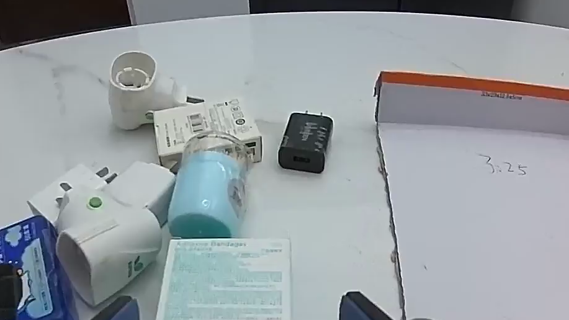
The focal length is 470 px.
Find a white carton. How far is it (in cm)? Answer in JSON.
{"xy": [207, 124], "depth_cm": 35.0}
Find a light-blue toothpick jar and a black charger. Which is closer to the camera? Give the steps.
Light-blue toothpick jar: at (210, 190), depth ≈ 27.7 cm
Black charger: at (306, 141), depth ≈ 33.5 cm
Comparison: 27.7 < 33.5
Closer: light-blue toothpick jar
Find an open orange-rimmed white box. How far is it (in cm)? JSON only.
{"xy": [538, 232], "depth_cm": 27.9}
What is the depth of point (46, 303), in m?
0.235
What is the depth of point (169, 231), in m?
0.282
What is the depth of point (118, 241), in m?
0.251
